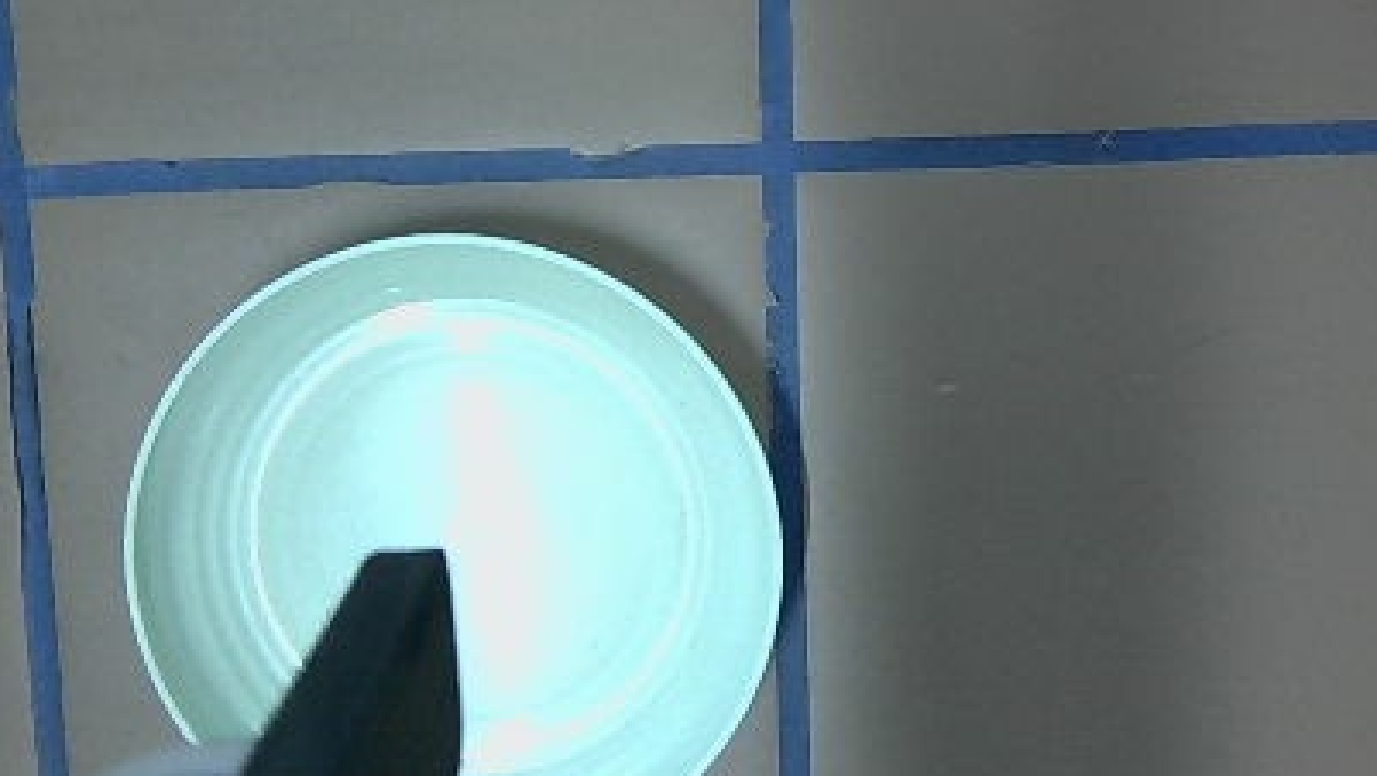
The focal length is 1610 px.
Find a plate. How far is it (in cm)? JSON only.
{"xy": [465, 396], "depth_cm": 49.0}
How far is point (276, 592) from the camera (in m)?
0.50
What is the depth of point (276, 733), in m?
0.11
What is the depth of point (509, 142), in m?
0.49
